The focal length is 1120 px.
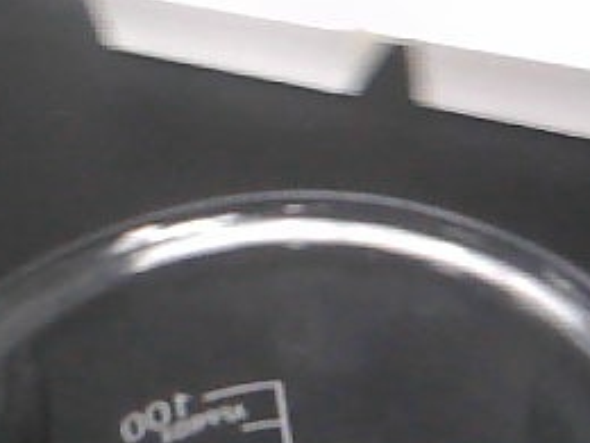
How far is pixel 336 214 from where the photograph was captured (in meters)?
0.110

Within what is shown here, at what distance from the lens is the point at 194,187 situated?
0.455 m

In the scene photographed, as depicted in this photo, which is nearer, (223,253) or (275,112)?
(223,253)

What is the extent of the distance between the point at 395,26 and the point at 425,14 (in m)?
0.012

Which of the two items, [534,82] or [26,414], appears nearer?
[26,414]

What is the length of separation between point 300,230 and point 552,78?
33.8 centimetres

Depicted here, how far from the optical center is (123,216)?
0.446 meters

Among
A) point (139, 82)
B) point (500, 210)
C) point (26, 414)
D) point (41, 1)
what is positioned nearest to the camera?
point (26, 414)

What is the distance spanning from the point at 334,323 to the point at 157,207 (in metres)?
0.340

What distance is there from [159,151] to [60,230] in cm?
5.7

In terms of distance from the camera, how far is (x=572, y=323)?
0.098 m

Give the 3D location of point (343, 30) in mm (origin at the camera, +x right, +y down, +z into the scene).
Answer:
(20, -76, 445)

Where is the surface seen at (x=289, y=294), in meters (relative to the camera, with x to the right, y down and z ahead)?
(-0.001, 0.007, 0.112)

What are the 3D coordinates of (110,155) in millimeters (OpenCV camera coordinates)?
(-78, -28, 476)

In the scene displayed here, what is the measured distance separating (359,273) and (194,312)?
0.64 inches

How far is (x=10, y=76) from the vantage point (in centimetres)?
52.7

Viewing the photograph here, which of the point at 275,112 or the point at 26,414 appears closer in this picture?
the point at 26,414

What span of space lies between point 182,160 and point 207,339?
0.361 m

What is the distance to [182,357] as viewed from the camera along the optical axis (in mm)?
112

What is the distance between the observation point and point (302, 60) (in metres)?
0.483

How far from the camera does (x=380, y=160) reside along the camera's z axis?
1.495ft

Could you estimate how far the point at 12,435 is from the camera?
10.3 centimetres

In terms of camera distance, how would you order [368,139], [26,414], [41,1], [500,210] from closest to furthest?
[26,414] → [500,210] → [368,139] → [41,1]
